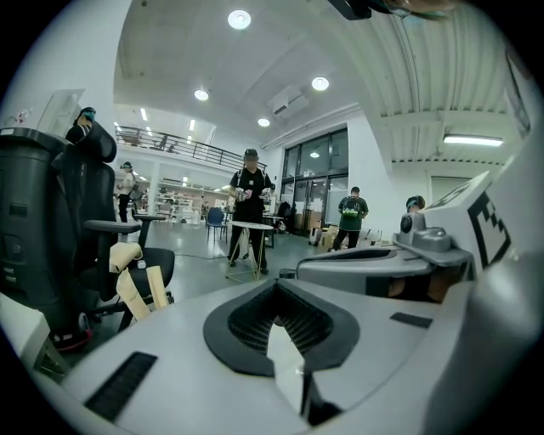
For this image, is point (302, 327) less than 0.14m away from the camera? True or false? True.
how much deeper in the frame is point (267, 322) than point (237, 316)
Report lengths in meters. 0.024
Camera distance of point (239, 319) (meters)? 0.063
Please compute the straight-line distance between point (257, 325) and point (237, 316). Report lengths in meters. 0.028
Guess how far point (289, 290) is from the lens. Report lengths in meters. 0.087
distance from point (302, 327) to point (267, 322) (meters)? 0.029
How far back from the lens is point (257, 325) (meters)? 0.077
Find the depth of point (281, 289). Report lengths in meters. 0.094
